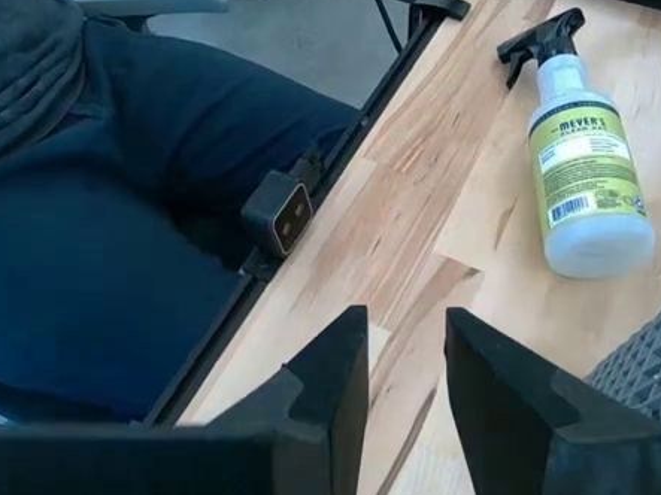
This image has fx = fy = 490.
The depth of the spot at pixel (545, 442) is 5.8 cm.
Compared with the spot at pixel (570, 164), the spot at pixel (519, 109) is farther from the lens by 10.9 cm.
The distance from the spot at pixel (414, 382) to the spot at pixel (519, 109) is 26.7 cm.
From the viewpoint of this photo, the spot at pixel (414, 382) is 31.3 cm away.
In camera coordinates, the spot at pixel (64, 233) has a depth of 49.4 cm.
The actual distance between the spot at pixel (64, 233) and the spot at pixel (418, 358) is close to 37.3 cm.
